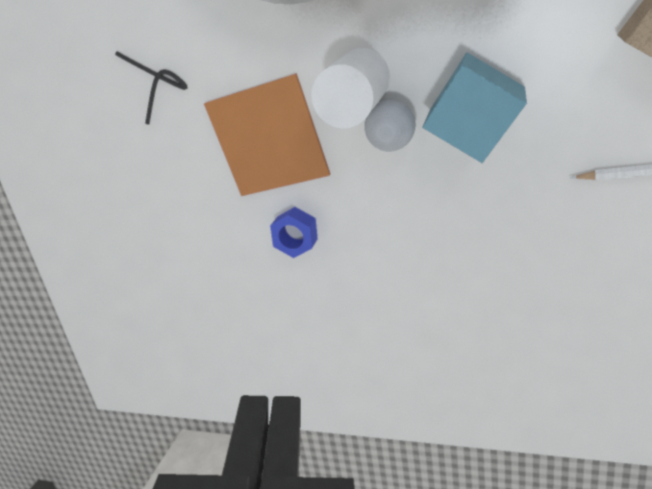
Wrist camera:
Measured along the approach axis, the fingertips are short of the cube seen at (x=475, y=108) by 27.1 cm.
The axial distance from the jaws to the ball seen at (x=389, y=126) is 30.3 cm.
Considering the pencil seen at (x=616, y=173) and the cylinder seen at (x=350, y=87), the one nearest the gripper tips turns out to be the cylinder.
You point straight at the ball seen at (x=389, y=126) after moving 6.8 cm right and 5.6 cm up.
